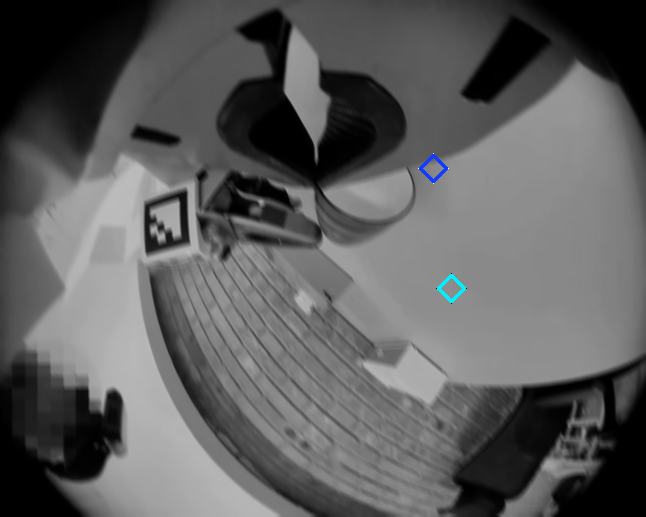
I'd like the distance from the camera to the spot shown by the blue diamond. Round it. 10 cm
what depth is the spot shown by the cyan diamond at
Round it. 15 cm
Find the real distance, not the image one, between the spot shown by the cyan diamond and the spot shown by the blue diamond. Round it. 14 cm
